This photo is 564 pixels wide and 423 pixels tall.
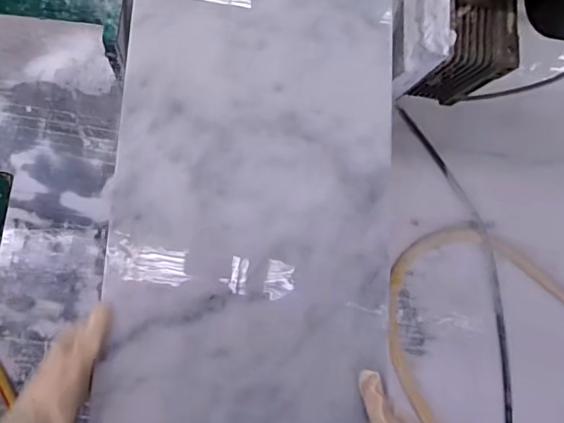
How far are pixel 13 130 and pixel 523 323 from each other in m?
1.342

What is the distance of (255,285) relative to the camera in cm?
53.5

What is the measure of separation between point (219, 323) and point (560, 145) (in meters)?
1.488

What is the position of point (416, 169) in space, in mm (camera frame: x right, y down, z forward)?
(330, -112, 1342)

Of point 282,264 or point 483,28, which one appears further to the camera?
point 483,28

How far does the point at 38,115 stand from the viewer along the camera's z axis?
1.175m

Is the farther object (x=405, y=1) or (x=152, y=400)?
(x=405, y=1)

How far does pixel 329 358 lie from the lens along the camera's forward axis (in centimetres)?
53.9

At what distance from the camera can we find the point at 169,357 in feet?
1.684

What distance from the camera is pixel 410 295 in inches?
53.34

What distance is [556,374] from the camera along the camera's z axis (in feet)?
4.459

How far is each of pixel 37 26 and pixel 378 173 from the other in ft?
3.549

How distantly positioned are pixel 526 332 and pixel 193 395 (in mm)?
1080

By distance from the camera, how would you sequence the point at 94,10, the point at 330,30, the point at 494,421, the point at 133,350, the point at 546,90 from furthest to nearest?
the point at 546,90 > the point at 494,421 > the point at 94,10 > the point at 330,30 > the point at 133,350

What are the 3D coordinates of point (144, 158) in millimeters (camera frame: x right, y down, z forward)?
(-152, -58, 530)

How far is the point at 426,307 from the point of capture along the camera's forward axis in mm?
1355

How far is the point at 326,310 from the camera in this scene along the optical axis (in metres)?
0.545

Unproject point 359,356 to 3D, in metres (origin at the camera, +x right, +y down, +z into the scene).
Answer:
(0.074, 0.146, 0.545)

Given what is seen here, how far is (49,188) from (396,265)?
2.915 ft

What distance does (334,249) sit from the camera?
0.554 m

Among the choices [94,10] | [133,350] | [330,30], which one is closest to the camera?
[133,350]

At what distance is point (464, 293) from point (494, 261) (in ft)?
0.359

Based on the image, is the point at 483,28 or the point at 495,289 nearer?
the point at 483,28
